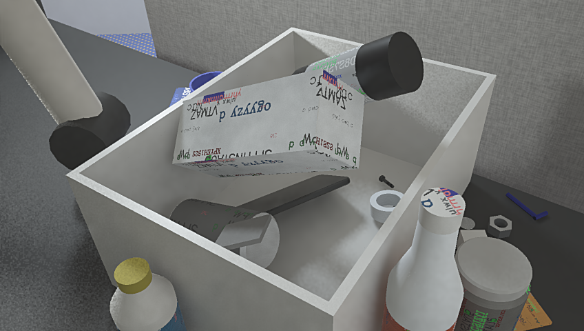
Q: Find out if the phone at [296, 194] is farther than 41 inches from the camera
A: no
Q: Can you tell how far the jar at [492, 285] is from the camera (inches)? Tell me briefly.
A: I'd estimate 16.4 inches.
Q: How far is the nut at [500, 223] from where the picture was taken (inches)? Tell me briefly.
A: Maybe 24.9 inches.
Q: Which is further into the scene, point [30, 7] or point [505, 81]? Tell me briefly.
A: I'd go with point [505, 81].
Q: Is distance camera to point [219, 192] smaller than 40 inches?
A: yes
